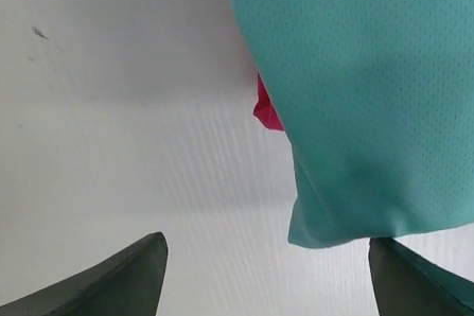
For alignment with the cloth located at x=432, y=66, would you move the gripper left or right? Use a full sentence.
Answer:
The side of the gripper that the cloth located at x=432, y=66 is on is the right.
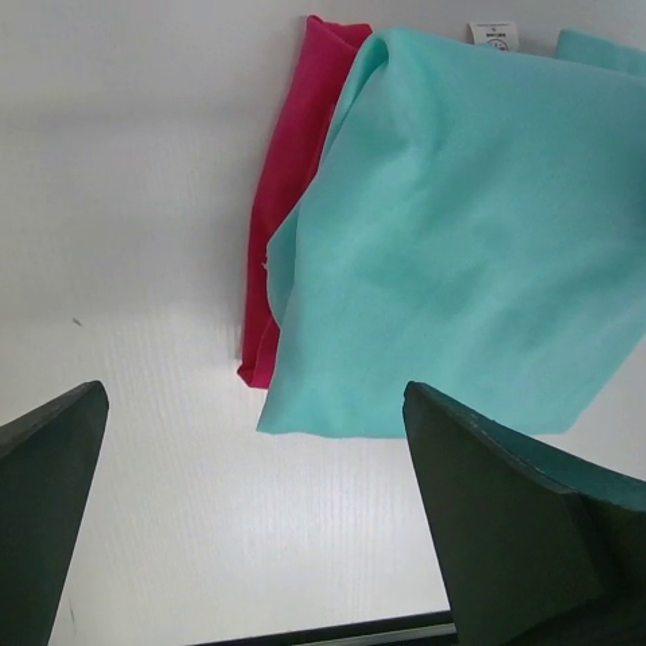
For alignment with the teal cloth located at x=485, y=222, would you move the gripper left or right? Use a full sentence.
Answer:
The side of the gripper that the teal cloth located at x=485, y=222 is on is the right.
